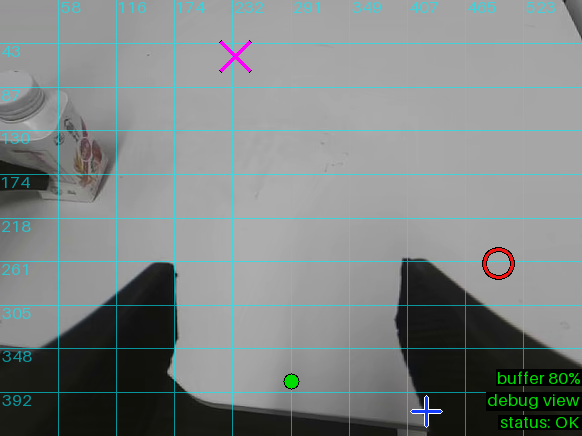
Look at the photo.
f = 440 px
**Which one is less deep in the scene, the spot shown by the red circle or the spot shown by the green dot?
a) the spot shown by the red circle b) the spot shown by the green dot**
b)

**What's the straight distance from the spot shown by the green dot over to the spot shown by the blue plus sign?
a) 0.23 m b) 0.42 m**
a)

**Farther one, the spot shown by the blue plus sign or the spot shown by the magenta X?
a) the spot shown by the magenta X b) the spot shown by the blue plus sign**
a)

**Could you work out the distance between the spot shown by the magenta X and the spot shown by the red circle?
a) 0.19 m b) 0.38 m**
b)

